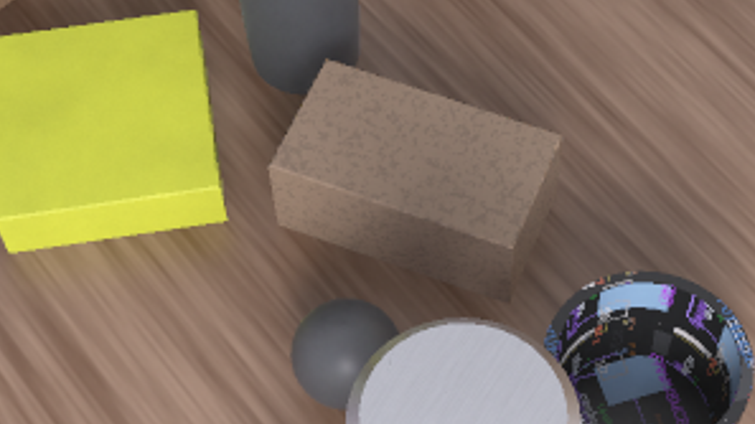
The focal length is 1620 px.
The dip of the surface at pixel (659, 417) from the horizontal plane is 0°.
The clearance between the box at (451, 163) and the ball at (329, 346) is 3.1 centimetres.
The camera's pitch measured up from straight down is 33°.
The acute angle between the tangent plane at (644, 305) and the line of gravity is 3°.
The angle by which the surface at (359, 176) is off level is 0°.
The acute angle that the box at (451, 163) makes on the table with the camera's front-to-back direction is 64°.
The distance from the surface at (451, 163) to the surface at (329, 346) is 8.4 centimetres.
